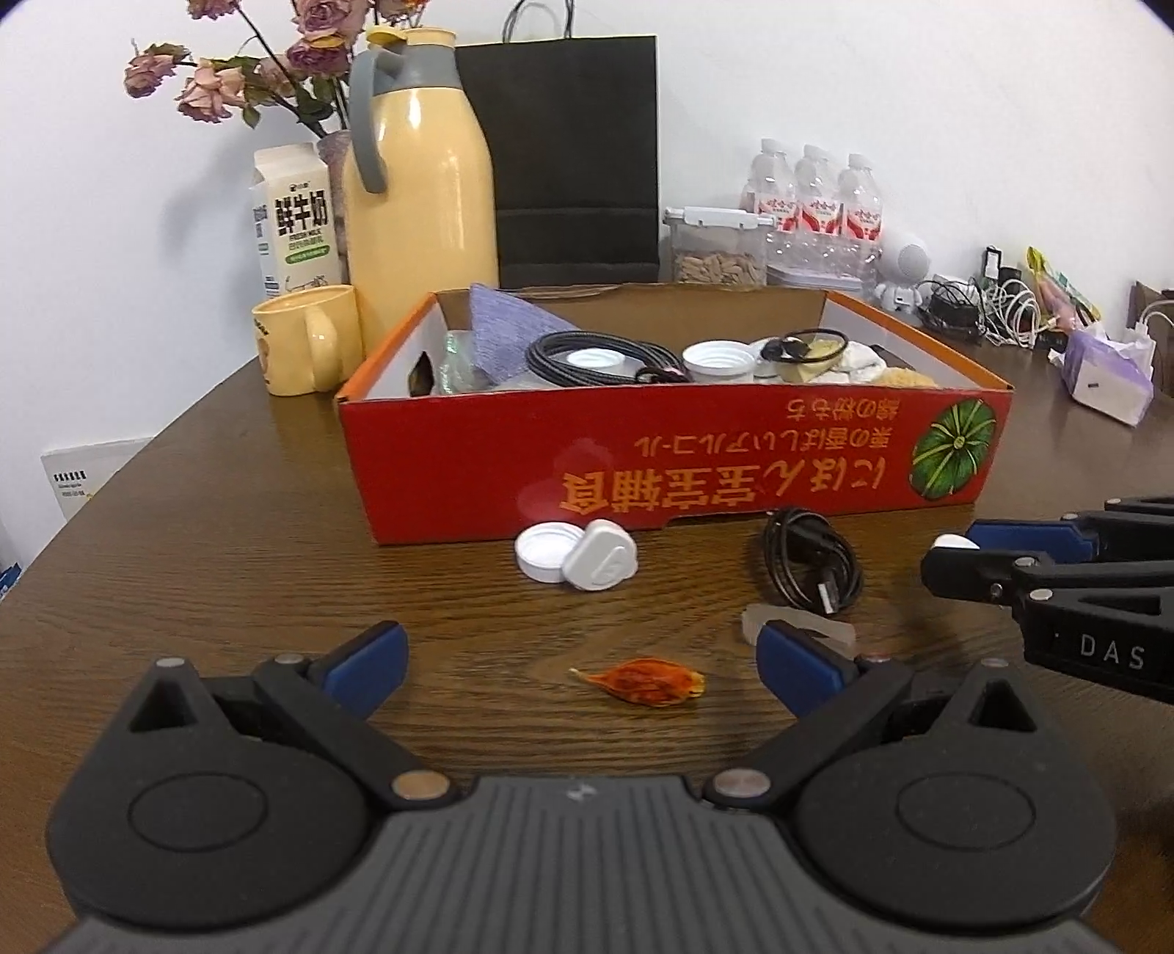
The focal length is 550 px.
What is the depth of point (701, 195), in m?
0.624
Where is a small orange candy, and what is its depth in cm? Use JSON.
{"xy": [658, 684], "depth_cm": 16.3}
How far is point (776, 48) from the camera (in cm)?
50.8
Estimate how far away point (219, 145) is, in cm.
52.8
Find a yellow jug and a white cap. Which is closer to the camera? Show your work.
Yellow jug: at (417, 173), depth: about 38.1 cm
White cap: at (601, 561), depth: about 20.5 cm
Compare the depths: 20.5 < 38.1
Answer: white cap
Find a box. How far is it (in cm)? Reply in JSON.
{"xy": [642, 455], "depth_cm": 22.1}
